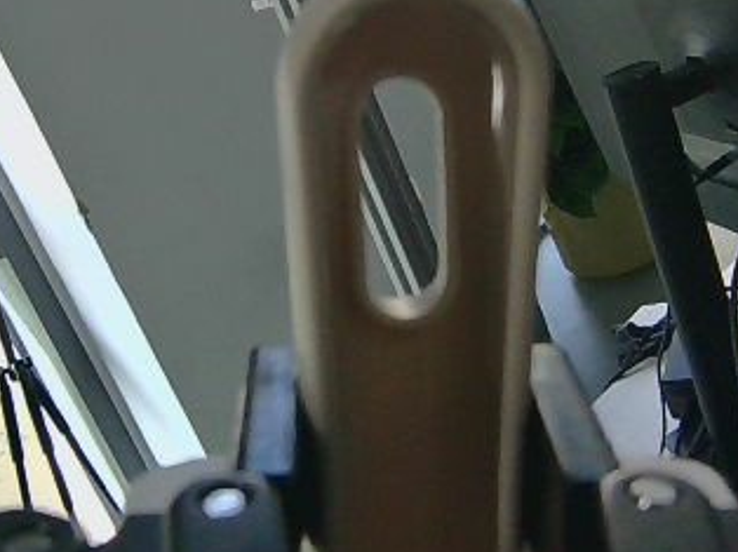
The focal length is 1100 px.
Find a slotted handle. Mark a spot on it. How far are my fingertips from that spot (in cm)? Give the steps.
Where the fingertips would meet: pixel (411, 396), depth: about 15.9 cm
Slotted handle: pixel (412, 379), depth: about 13.4 cm
Ahead = object depth - fingertip depth = 13.4 - 15.9 = -2.5 cm
Right of the fingertips: about -0.2 cm
Down from the fingertips: about -0.8 cm
Straight-line distance = sqrt(ahead^2 + right^2 + down^2) = sqrt((-2.5)^2 + (-0.2)^2 + (-0.8)^2) = 2.6 cm
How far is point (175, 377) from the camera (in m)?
1.924
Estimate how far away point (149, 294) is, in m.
1.889
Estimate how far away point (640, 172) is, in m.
0.733
